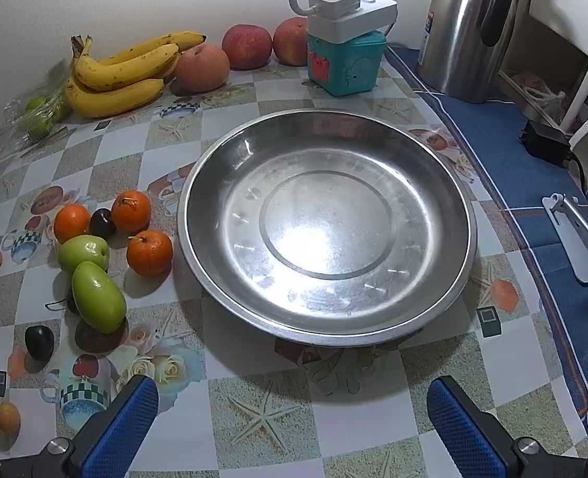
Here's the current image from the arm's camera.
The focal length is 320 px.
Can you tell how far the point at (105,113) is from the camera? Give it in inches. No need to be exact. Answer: 15 in
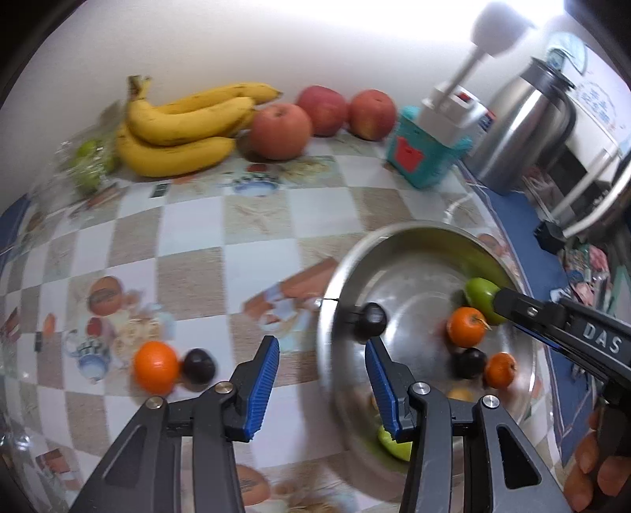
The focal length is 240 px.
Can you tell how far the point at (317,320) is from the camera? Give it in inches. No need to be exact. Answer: 8 in
